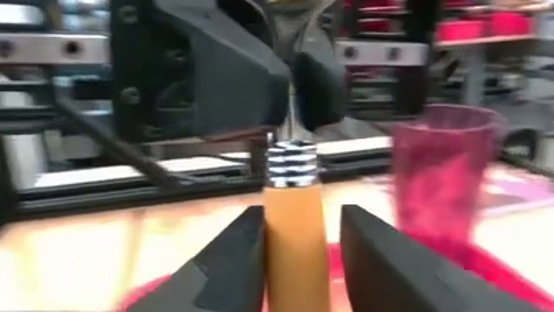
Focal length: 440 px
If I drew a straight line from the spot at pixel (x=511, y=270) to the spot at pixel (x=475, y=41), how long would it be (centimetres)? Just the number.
325.7
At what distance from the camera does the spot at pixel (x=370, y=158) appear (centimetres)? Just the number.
68.1
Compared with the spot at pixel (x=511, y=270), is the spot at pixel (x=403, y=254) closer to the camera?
yep
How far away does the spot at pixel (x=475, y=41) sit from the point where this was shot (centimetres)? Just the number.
323.9
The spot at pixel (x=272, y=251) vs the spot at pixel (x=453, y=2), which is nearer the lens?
spot at pixel (x=272, y=251)
